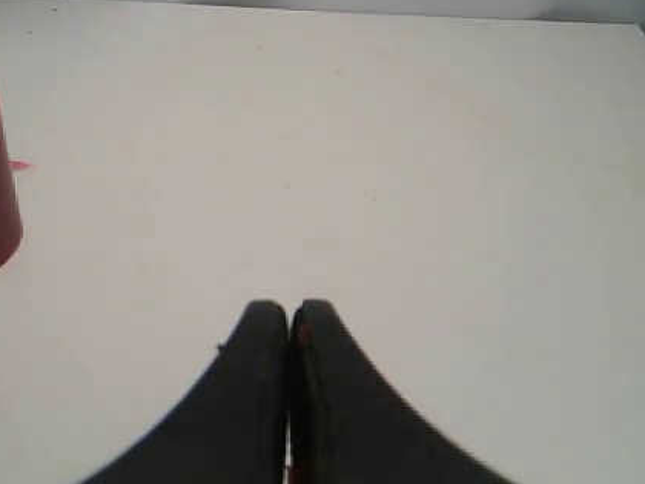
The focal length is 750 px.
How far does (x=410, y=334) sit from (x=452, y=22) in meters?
0.410

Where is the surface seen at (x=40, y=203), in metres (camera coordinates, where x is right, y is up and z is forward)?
(-0.166, 0.022, 0.439)

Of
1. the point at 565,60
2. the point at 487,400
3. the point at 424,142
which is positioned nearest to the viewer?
the point at 487,400

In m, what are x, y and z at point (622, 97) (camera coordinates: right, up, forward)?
(0.229, 0.111, 0.592)

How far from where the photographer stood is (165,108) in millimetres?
540

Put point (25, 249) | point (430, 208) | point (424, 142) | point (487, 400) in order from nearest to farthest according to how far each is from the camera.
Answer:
point (487, 400) < point (25, 249) < point (430, 208) < point (424, 142)

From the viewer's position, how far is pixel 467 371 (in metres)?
0.362

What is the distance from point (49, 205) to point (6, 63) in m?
0.207

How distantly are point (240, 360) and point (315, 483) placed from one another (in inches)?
0.93

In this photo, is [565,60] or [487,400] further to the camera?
[565,60]

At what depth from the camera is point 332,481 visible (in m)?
0.069

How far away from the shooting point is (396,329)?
37.9 cm

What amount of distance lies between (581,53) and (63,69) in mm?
431

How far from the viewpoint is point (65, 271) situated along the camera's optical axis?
0.395 meters

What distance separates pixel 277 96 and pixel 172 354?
0.877ft

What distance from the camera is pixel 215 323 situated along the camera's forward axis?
373mm

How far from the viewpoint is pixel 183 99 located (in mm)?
554

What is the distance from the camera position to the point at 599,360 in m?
0.373

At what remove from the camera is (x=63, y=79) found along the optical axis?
568 mm

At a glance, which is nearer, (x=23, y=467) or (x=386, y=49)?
(x=23, y=467)

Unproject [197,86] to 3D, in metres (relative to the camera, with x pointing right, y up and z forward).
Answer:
(-0.096, 0.119, 0.571)

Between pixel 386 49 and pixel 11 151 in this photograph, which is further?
pixel 386 49

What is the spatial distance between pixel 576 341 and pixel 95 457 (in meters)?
0.229
